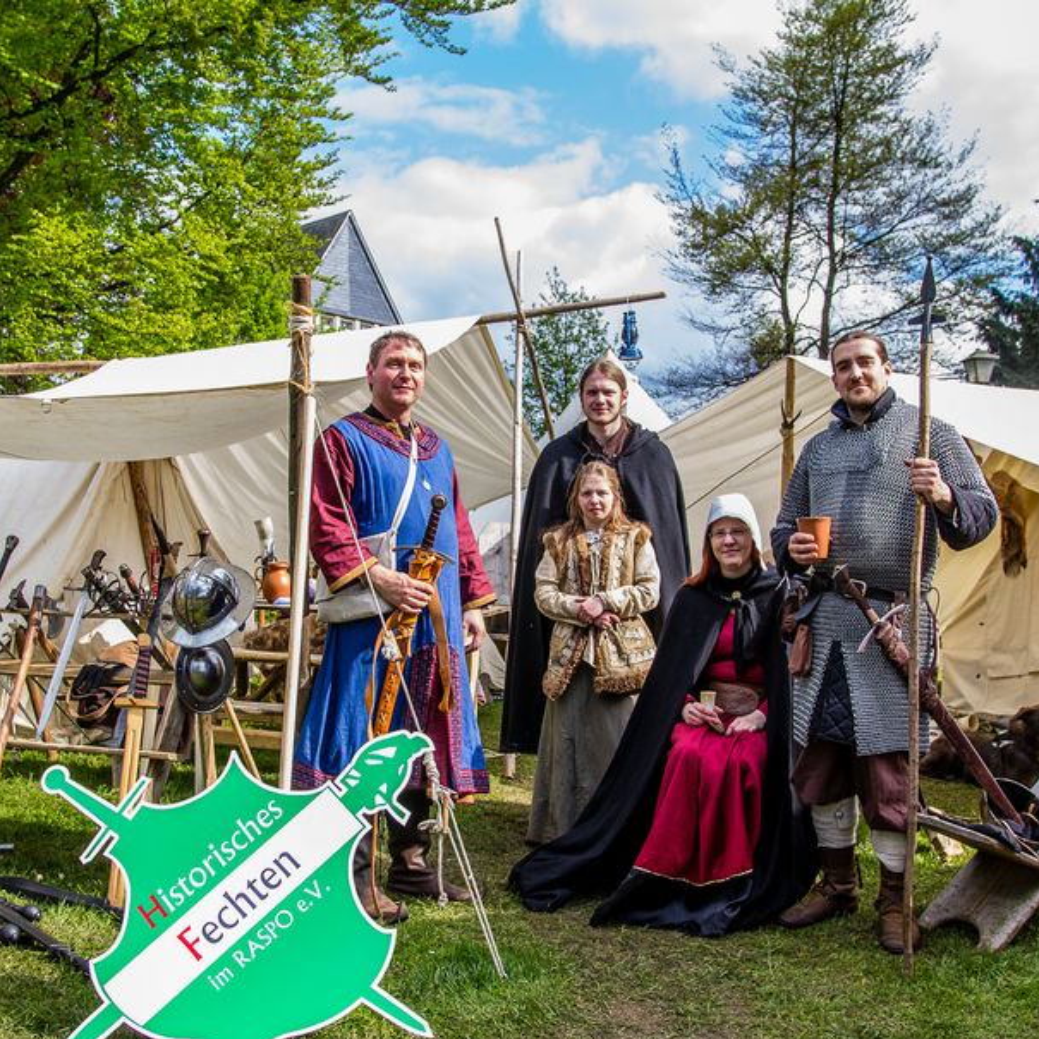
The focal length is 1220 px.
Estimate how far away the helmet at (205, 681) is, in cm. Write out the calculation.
Endpoints: (205, 645), (205, 713)
Actual size ≈ 17.0 cm
Size in pixels = 713 − 645 = 68 px
Depth = focal length × actual size / size in pixels = 1220 × 17.0 / 68 = 305.0 cm
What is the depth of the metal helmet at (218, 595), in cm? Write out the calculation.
Endpoints: (207, 555), (207, 645)
Actual size ≈ 21.9 cm
Size in pixels = 645 − 555 = 90 px
Depth = focal length × actual size / size in pixels = 1220 × 21.9 / 90 = 296.9 cm
